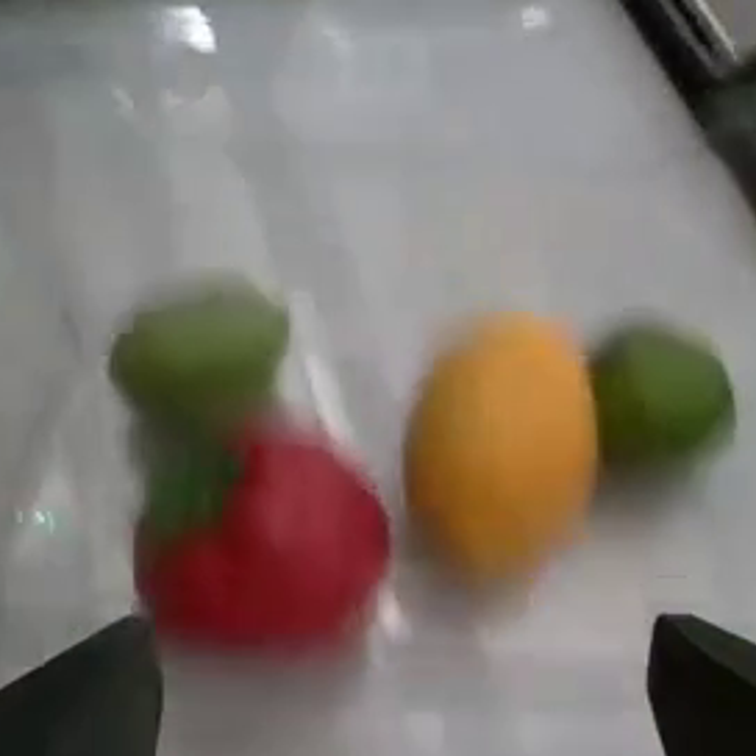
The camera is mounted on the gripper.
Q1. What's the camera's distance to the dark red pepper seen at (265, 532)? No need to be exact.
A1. Somewhere near 222 mm.

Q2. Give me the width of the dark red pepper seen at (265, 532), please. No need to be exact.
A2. My estimate is 65 mm.

